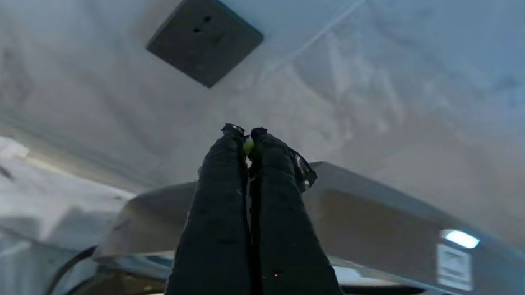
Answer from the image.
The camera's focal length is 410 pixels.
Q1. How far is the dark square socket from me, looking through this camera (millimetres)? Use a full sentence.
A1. Relative to the camera, the dark square socket sits at a depth of 421 millimeters.

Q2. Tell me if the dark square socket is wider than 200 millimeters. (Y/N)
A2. N

